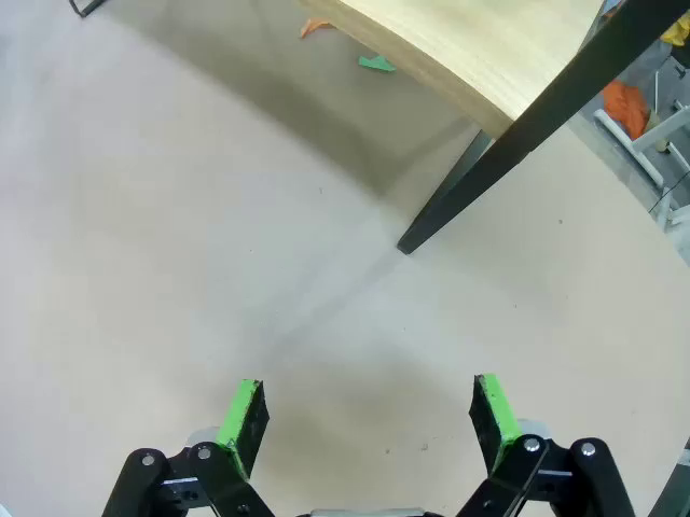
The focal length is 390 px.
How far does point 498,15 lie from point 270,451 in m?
0.28

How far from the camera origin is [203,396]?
240mm

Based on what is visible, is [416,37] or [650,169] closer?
[416,37]

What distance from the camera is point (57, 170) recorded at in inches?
9.86

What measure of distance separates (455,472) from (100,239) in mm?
314

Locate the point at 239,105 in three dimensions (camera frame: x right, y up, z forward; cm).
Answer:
(-8.2, 12.5, 27.6)

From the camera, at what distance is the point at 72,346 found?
233mm

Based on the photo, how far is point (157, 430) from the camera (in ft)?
0.76

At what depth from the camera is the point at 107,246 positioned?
0.25 meters

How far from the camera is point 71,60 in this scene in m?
0.27

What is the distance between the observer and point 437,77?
0.394ft

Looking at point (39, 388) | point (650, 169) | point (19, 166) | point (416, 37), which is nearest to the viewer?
point (416, 37)

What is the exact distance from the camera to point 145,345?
240 mm

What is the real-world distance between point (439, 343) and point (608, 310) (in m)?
0.17

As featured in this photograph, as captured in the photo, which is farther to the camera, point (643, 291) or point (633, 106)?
point (633, 106)

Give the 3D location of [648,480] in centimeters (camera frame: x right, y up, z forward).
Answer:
(31.7, -22.5, 26.8)

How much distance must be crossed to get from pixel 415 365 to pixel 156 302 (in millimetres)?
185

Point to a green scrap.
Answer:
[377,64]
